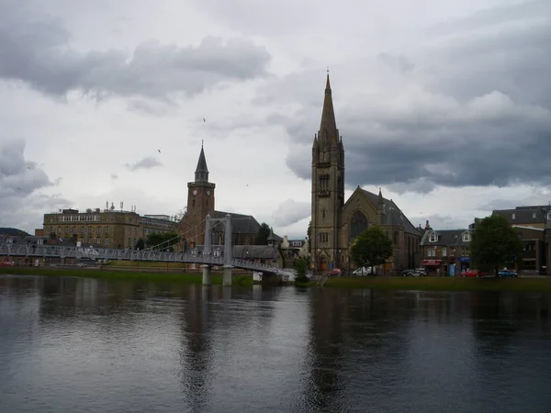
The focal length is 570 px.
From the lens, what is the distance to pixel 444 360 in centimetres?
3005

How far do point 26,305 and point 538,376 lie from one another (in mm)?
45424

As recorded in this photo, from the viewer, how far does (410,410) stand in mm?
21125

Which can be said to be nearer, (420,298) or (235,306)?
(235,306)

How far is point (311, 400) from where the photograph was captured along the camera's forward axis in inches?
871

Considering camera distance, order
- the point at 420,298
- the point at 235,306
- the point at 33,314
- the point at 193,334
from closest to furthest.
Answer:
the point at 193,334
the point at 33,314
the point at 235,306
the point at 420,298

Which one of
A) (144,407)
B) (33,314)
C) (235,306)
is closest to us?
(144,407)

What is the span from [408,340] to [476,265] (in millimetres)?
47825

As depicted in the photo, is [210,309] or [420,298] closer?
[210,309]

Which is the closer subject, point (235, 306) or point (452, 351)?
point (452, 351)

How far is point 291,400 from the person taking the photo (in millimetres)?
22141

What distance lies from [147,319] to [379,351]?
67.1ft

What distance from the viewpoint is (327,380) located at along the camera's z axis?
82.6ft

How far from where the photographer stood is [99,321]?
4347 centimetres

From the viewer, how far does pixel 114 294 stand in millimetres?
70938

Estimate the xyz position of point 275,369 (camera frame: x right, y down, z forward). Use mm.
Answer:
(22, 7836, 27484)

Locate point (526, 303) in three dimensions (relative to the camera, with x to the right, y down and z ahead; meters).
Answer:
(26.32, 10.15, 59.91)

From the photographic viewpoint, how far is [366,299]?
67.2m

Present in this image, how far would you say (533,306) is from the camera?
187ft

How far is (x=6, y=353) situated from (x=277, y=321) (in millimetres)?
20840

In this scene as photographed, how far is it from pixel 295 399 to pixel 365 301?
1712 inches

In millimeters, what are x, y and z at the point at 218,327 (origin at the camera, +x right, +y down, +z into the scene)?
(-4157, 8746, 41406)

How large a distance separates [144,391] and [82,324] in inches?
815
